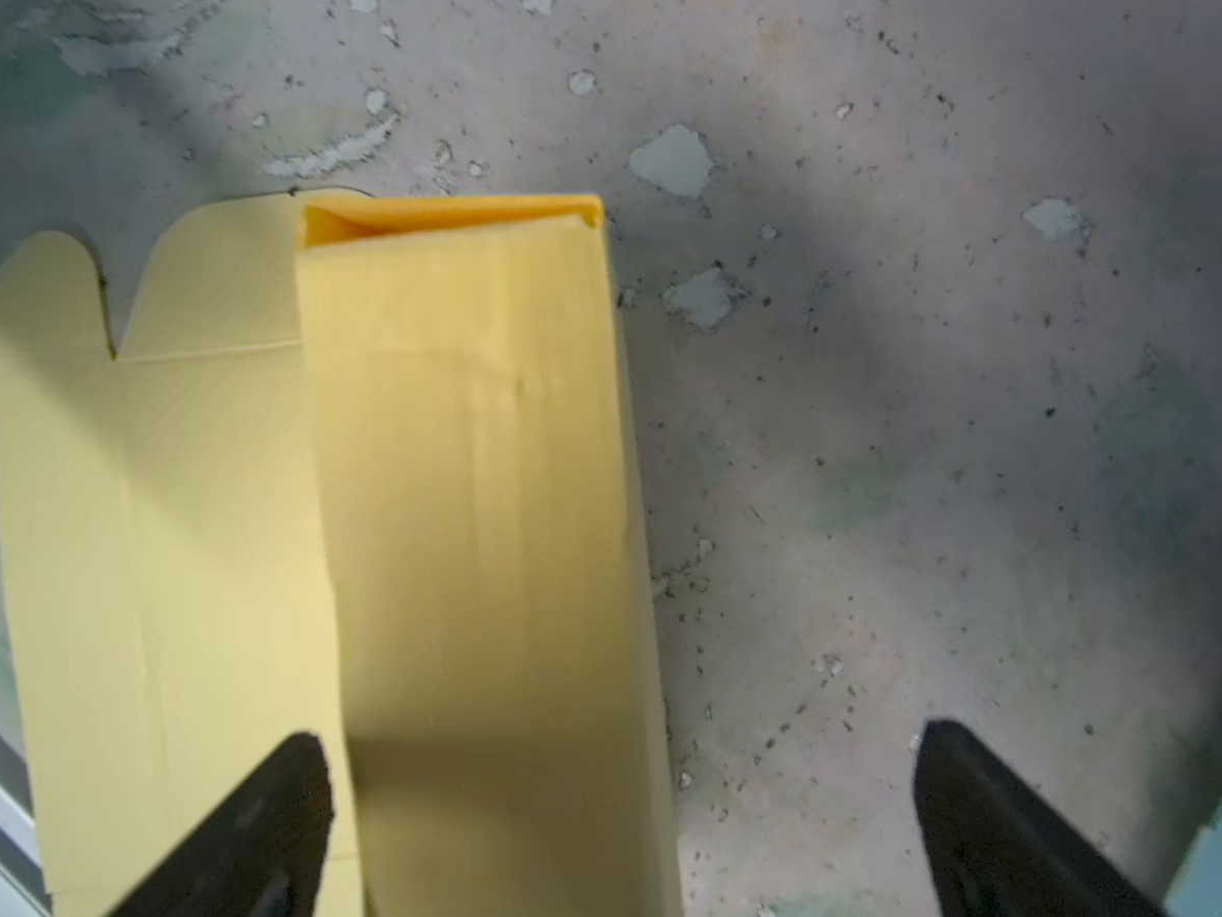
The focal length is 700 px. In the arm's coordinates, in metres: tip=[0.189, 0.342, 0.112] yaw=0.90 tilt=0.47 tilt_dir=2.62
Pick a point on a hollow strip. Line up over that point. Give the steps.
Hollow strip: pixel (486, 471)
Spot straight below the gripper: (606, 766)
Error right in the image ≈ -0.013 m
Error up in the image ≈ 0.038 m
Image right, in the arm's axes = (cos(yaw), sin(yaw)) = (cos(0.90), sin(0.90)) = (0.622, 0.783)
Image up, in the arm's axes = (-sin(yaw), cos(yaw)) = (-0.783, 0.622)
Move = error right · image right + error up · image up = -0.013 · (0.622, 0.783) + 0.038 · (-0.783, 0.622) = (-0.038, 0.013) m
Goal = tip + move = (0.189, 0.342) + (-0.038, 0.013) = (0.151, 0.355) m
Length of the move = √((-0.038)² + 0.013²) = 0.040 m
Already lined up (within 0.02 m)? 0.040 ≥ 0.02, so no
